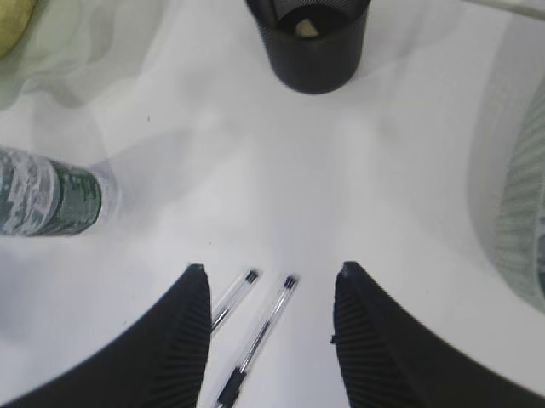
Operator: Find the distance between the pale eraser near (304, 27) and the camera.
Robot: Close to 35.4 cm.
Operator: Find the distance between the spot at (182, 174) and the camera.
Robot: Close to 36.0 cm.
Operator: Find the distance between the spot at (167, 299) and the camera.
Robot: Close to 9.4 cm.
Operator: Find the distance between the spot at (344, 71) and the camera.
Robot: Close to 32.6 cm.
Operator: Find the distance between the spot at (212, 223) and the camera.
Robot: Close to 35.0 cm.
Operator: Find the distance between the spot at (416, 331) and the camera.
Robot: Close to 8.1 cm.
